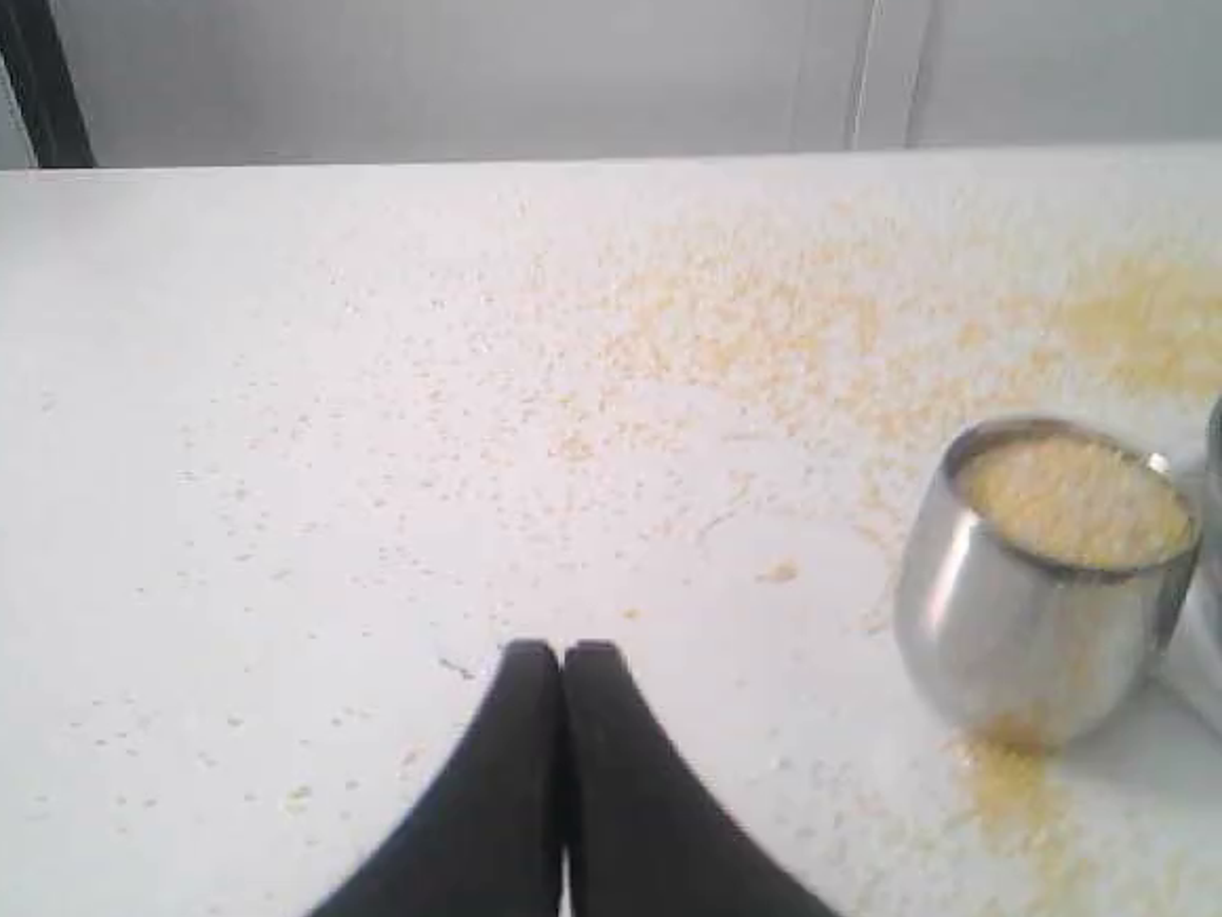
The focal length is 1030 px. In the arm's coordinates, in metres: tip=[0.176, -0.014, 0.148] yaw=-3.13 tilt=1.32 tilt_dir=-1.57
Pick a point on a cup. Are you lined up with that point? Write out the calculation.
Cup: at (1037, 591)
Where the gripper would land if lowered straight down: below the picture
Error right in the picture: about 0.133 m
Error up in the picture: about 0.126 m
Picture right, in the arm's axes = (cos(yaw), sin(yaw)) = (cos(-3.13), sin(-3.13)) = (-1.000, -0.012)
Picture up, in the arm's axes = (-sin(yaw), cos(yaw)) = (0.012, -1.000)
Move = error right * picture right + error up * picture up = 0.133 * (-1.000, -0.012) + 0.126 * (0.012, -1.000) = (-0.131, -0.128) m
Goal = tip + move = (0.176, -0.014) + (-0.131, -0.128) = (0.045, -0.142) m
Distance to move = sqrt((-0.131)^2 + (-0.128)^2) = 0.183 m
Lined up (within 0.02 m)? 0.183 >= 0.02, so no
